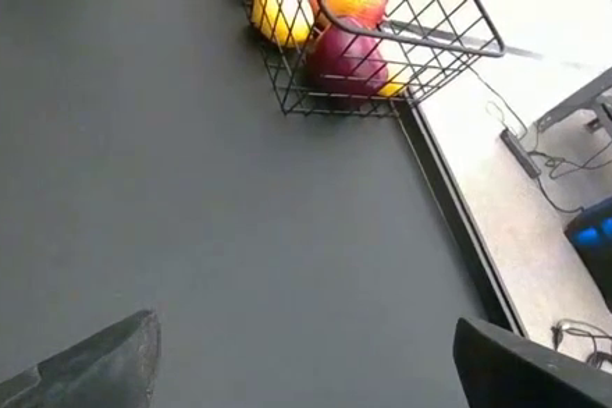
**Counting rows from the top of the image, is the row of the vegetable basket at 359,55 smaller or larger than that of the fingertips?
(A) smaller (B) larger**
(A) smaller

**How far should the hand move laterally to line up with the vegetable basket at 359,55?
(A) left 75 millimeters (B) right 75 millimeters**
(B) right 75 millimeters

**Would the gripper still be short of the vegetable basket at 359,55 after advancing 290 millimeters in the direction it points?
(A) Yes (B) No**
(A) Yes

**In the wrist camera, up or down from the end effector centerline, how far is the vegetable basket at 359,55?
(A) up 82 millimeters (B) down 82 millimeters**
(A) up 82 millimeters

